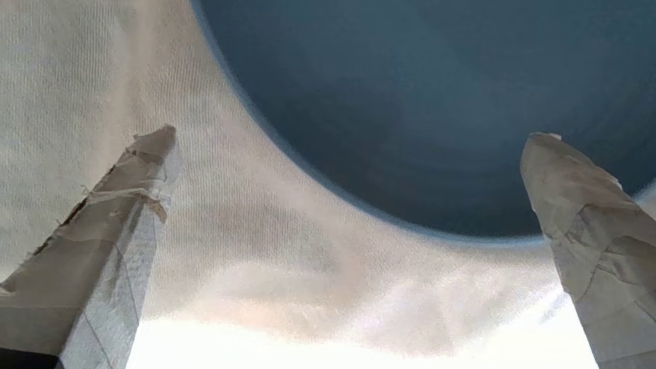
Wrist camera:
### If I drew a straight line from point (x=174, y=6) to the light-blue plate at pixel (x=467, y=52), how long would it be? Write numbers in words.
Eleven centimetres.

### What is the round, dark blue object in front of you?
It looks like a plate or shallow dish.

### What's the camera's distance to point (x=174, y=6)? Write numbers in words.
Sixteen centimetres.

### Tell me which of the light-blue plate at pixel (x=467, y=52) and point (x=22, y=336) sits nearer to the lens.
Point (x=22, y=336).

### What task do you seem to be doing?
Possibly reaching toward a dish.

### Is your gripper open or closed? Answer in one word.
Open

